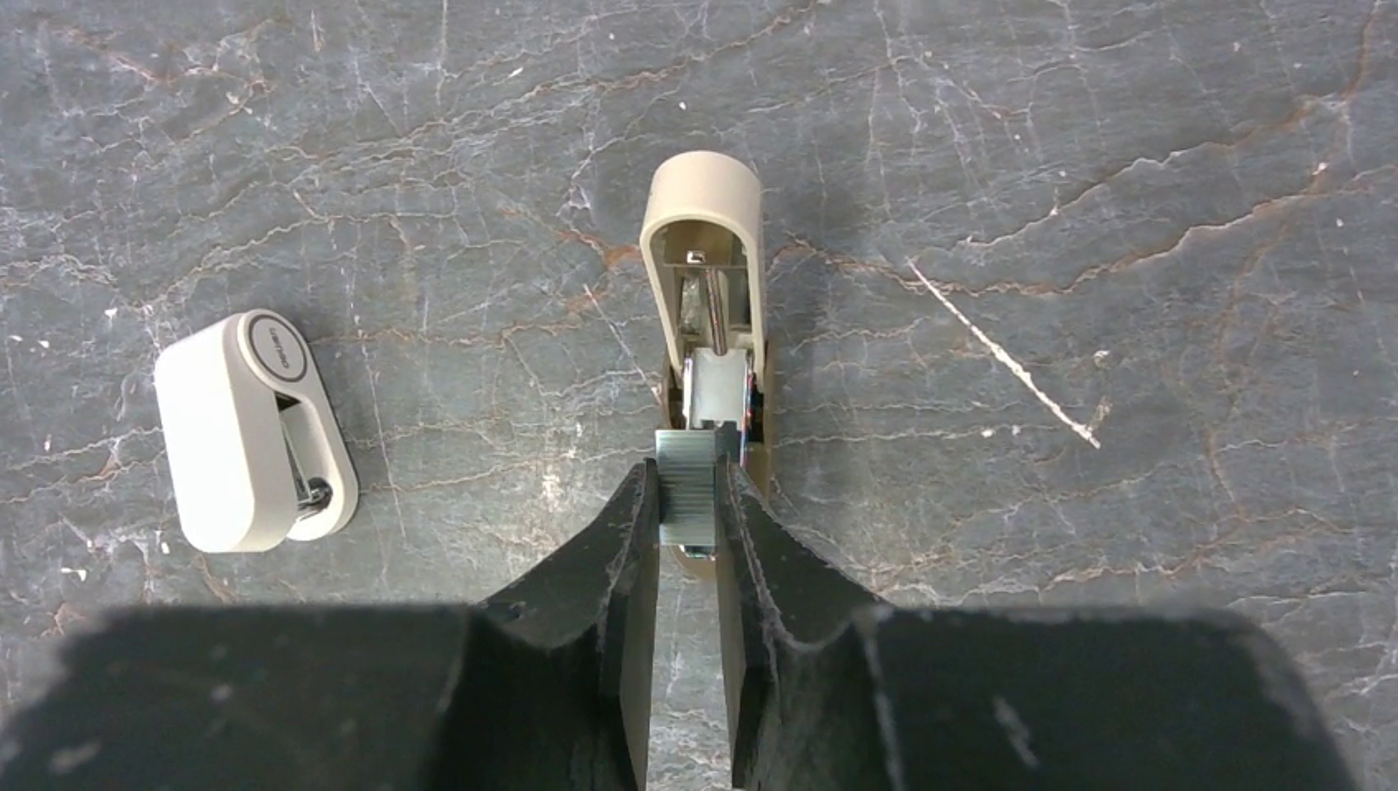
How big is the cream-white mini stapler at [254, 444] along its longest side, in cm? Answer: 6 centimeters.
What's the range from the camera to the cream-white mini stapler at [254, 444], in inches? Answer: 7 inches.
